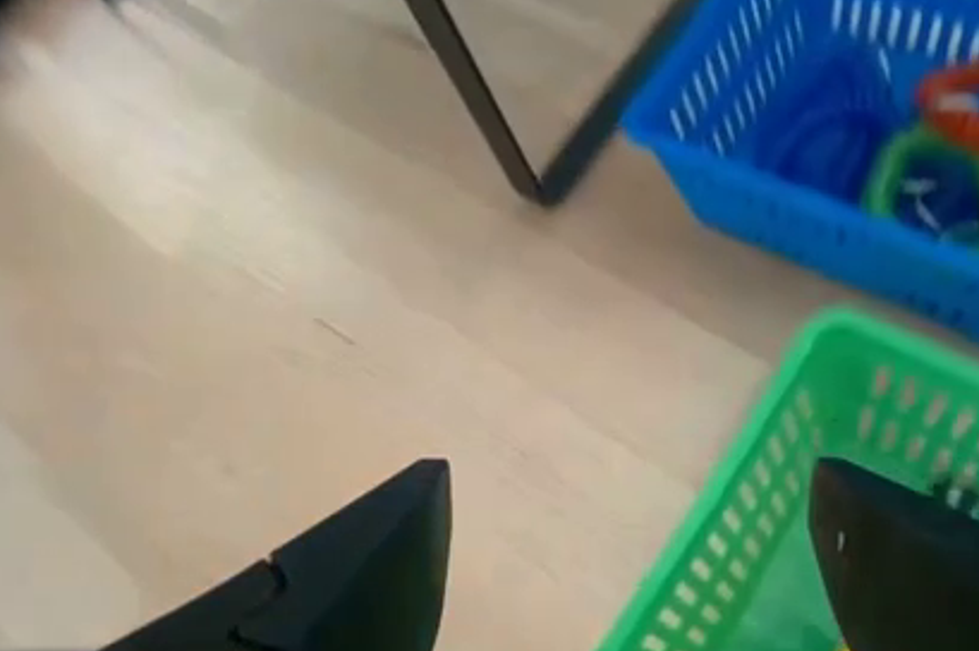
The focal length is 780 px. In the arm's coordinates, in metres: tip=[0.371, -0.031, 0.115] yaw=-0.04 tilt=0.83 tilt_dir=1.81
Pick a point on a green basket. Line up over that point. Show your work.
Green basket: pixel (721, 642)
Going straight down, the gripper lands at: (722, 592)
Error right in the image ≈ -0.004 m
Error up in the image ≈ -0.010 m
Image right, in the arm's axes = (cos(yaw), sin(yaw)) = (cos(-0.04), sin(-0.04)) = (0.999, -0.040)
Image up, in the arm's axes = (-sin(yaw), cos(yaw)) = (0.040, 0.999)
Move = error right * image right + error up * image up = -0.004 * (0.999, -0.040) + (-0.010) * (0.040, 0.999) = (-0.004, -0.010) m
Target = tip + move = (0.371, -0.031) + (-0.004, -0.010) = (0.367, -0.041) m
Length of the move = sqrt((-0.004)^2 + (-0.010)^2) = 0.011 m
Lined up to begin with (within 0.02 m)? 0.011 < 0.02, so yes
